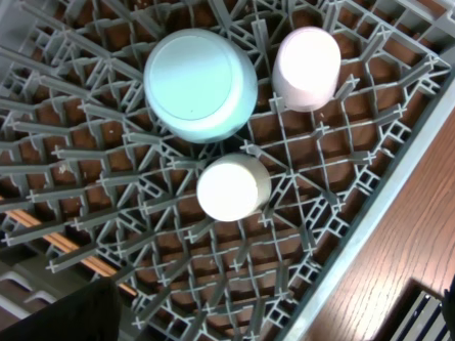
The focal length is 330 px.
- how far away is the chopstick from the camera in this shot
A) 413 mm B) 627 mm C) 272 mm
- A
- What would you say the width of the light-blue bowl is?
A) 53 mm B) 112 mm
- B
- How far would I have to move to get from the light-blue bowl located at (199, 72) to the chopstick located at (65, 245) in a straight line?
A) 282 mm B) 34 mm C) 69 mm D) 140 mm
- A
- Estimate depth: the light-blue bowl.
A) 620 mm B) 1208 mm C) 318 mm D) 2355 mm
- C
